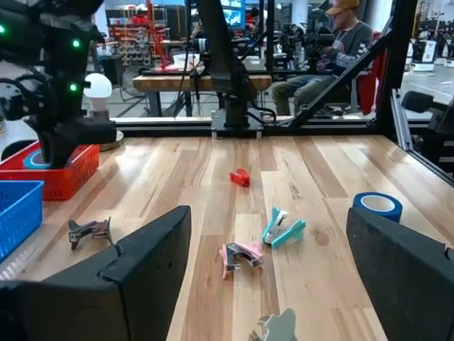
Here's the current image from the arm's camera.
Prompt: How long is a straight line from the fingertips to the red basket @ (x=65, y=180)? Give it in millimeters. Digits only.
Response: 448

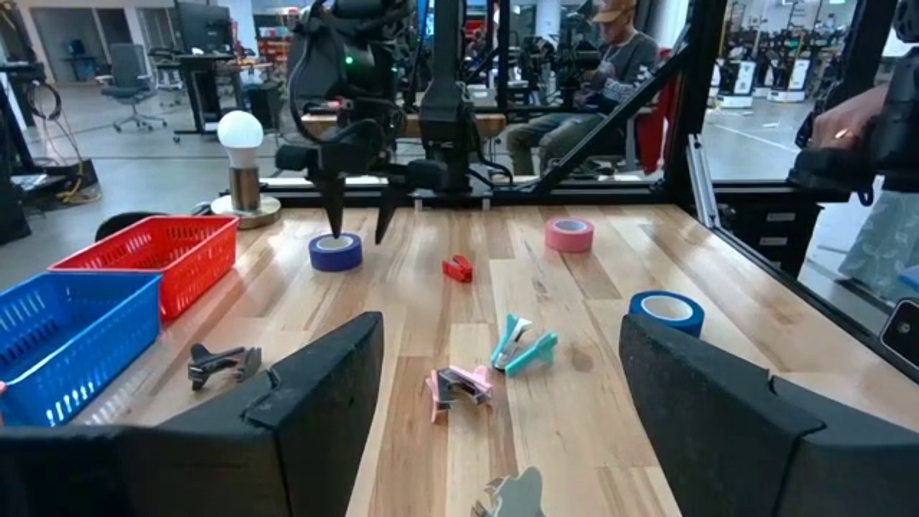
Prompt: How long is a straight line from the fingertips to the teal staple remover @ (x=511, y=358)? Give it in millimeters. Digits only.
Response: 283

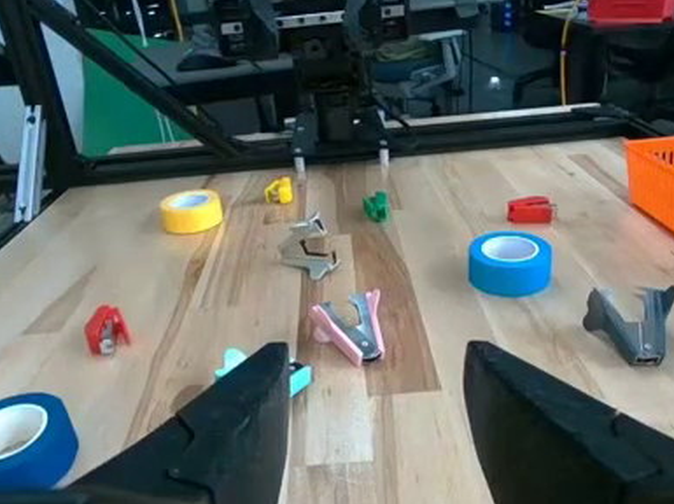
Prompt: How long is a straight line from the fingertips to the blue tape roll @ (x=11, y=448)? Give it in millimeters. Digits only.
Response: 271

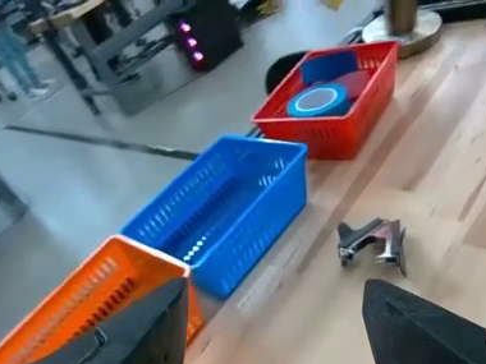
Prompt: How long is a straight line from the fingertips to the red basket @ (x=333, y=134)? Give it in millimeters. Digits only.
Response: 315

